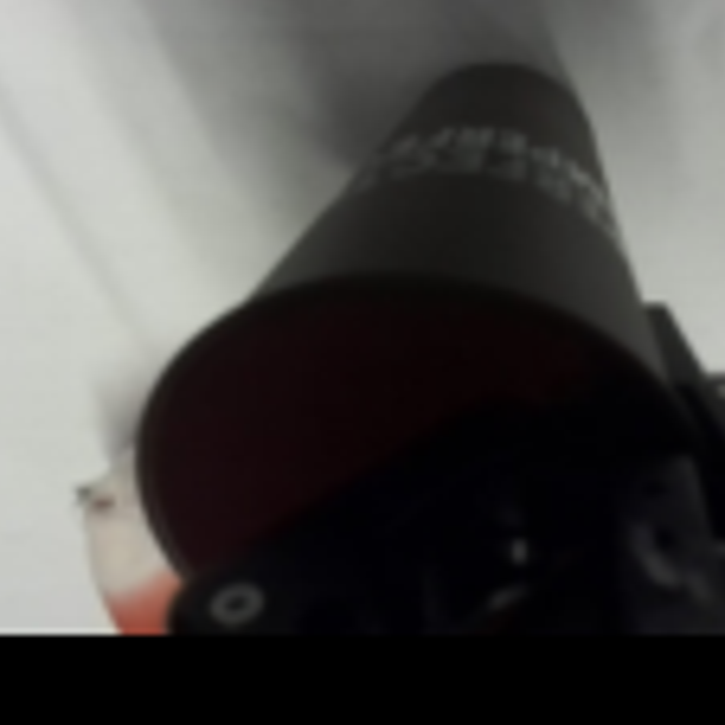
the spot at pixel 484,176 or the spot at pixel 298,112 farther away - The spot at pixel 298,112.
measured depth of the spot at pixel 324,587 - 9.1 cm.
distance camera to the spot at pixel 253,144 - 22.9 cm.
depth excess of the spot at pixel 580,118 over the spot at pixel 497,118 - 4.4 cm.
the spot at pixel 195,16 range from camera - 20.8 cm.
